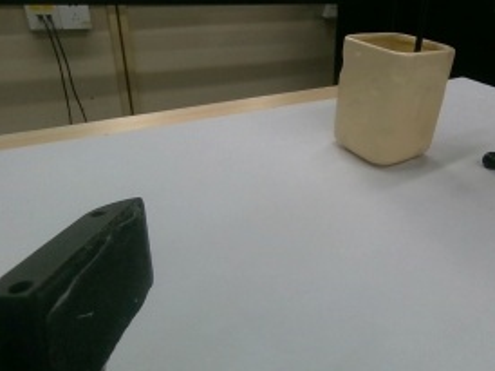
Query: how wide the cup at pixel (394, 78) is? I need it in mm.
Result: 97
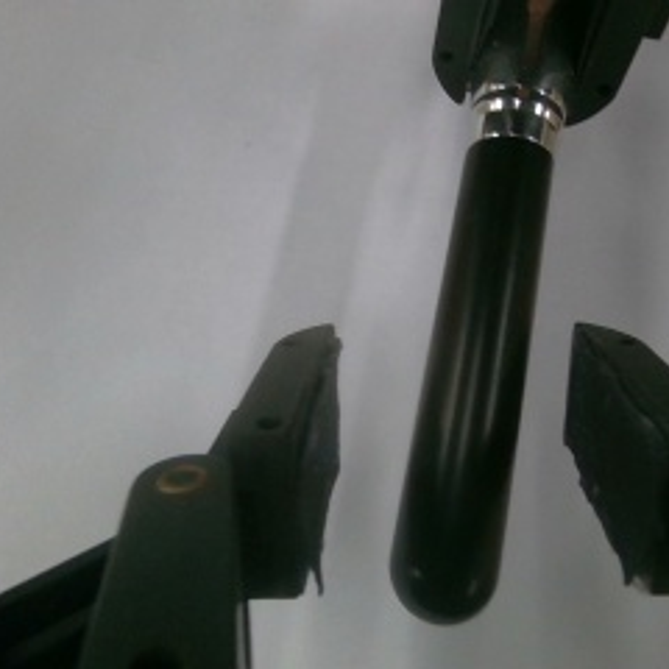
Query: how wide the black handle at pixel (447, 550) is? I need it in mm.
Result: 15
